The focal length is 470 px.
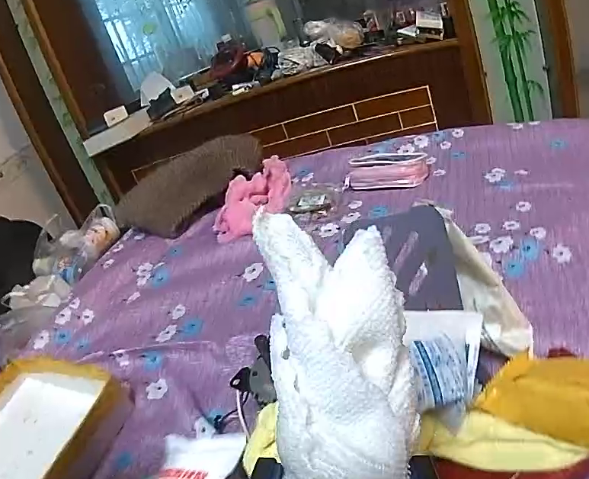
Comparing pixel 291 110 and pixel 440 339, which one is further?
pixel 291 110

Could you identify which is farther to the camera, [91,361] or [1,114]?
[1,114]

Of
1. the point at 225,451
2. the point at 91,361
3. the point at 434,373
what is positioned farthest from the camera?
the point at 91,361

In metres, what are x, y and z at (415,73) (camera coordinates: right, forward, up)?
(0.292, 1.124, 0.431)

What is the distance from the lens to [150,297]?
1.498 feet

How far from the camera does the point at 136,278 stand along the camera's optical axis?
504mm

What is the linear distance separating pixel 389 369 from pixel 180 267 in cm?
41.2

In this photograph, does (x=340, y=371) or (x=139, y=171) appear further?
(x=139, y=171)

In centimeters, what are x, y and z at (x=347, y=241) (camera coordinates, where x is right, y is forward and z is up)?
(4.9, 43.4, -0.1)

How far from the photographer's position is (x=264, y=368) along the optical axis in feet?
0.791

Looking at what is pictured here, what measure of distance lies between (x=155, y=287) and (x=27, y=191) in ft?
4.865

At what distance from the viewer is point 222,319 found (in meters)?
0.380

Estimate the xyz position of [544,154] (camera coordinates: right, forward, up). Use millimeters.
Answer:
(284, 492, 111)

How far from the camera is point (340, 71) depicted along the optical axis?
44.39 inches

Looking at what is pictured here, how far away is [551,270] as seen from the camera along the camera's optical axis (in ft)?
1.036

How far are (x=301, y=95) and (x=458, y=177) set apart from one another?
29.77 inches

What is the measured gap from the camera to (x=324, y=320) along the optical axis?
0.107m

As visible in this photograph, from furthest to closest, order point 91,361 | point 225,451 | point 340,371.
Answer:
1. point 91,361
2. point 225,451
3. point 340,371

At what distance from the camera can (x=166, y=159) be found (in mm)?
1301

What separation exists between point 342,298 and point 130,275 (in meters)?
0.451

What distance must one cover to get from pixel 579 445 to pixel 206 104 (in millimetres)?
1184

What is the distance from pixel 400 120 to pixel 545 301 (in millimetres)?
970

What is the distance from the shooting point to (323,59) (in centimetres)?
115.0
